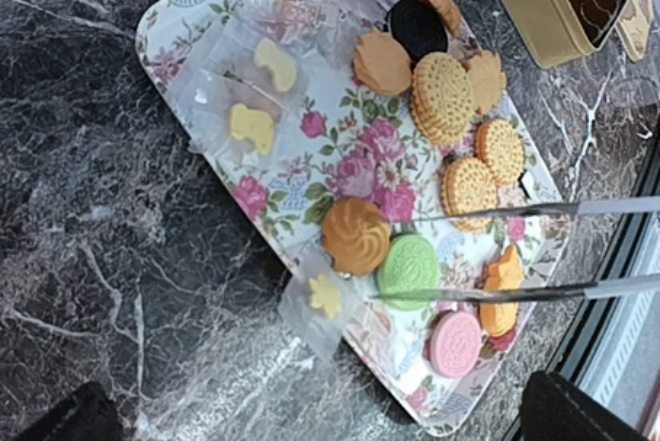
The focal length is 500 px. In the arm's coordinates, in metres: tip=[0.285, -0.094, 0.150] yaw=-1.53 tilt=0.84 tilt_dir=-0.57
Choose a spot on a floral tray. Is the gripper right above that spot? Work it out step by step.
Floral tray: at (167, 41)
Where the gripper would land: (156, 332)
Error right in the image ≈ -0.005 m, after correcting for the viewing angle (in raw pixels, the point is right of the landing spot)
Error up in the image ≈ 0.132 m
Image right, in the arm's axes = (cos(yaw), sin(yaw)) = (cos(-1.53), sin(-1.53)) = (0.041, -0.999)
Image up, in the arm's axes = (-sin(yaw), cos(yaw)) = (0.999, 0.041)
Move = error right × image right + error up × image up = -0.005 × (0.041, -0.999) + 0.132 × (0.999, 0.041) = (0.132, 0.010) m
Goal = tip + move = (0.285, -0.094) + (0.132, 0.010) = (0.417, -0.084) m
Length of the move = √(0.132² + 0.010²) = 0.132 m
Lined up (within 0.02 m)? 0.132 ≥ 0.02, so no
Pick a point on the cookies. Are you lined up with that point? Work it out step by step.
Cookies: at (441, 98)
Where the gripper would land: (156, 332)
Error right in the image ≈ 0.155 m
Error up in the image ≈ 0.127 m
Image right, in the arm's axes = (cos(yaw), sin(yaw)) = (cos(-1.53), sin(-1.53)) = (0.041, -0.999)
Image up, in the arm's axes = (-sin(yaw), cos(yaw)) = (0.999, 0.041)
Move = error right × image right + error up × image up = 0.155 × (0.041, -0.999) + 0.127 × (0.999, 0.041) = (0.133, -0.150) m
Goal = tip + move = (0.285, -0.094) + (0.133, -0.150) = (0.418, -0.244) m
Length of the move = √(0.133² + (-0.150)²) = 0.200 m
Lined up (within 0.02 m)? 0.200 ≥ 0.02, so no
